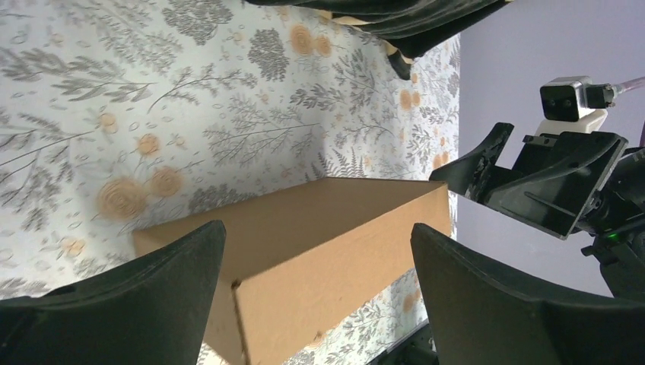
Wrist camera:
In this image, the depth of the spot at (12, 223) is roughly 0.241 meters.
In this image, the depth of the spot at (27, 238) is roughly 0.248 meters.
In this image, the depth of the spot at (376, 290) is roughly 0.258 meters.
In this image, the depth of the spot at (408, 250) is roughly 0.290 meters.
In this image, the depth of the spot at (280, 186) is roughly 0.417 meters.
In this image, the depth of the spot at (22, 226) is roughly 0.245 meters.
